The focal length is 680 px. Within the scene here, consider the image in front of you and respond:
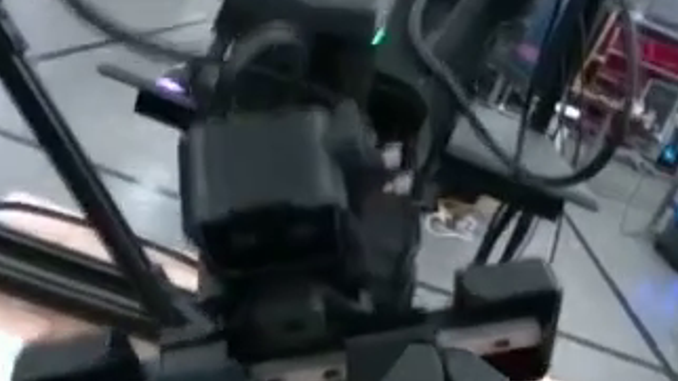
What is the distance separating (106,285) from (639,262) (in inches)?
174.33

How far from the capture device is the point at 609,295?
12.152 ft

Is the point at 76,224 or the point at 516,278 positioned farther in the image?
the point at 76,224

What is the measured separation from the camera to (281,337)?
220 mm

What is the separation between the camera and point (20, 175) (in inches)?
101.04

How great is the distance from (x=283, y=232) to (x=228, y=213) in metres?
0.018

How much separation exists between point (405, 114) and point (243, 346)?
0.160 metres

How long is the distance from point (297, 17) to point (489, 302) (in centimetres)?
11.6

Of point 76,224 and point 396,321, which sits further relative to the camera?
point 76,224

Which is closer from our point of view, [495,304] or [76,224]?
[495,304]

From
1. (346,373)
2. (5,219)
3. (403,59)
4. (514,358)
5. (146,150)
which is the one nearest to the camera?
(346,373)

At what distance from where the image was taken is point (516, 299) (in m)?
0.219

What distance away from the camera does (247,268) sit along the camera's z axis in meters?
0.221

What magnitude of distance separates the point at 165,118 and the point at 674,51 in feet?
14.139

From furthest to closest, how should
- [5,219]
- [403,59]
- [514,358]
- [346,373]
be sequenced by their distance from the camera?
[5,219], [403,59], [514,358], [346,373]

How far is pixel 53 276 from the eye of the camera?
59.6 centimetres

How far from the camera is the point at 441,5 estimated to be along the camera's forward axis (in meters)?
0.395

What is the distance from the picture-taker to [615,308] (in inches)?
140.56

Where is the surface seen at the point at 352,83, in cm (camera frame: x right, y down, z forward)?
(0.5, -3.9, 25.8)

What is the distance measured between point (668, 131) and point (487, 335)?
4952mm

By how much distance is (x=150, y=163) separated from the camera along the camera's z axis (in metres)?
3.071

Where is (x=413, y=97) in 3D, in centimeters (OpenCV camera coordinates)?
(3.8, -4.5, 34.7)

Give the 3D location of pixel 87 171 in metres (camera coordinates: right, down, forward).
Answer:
(-0.194, -0.013, 0.544)
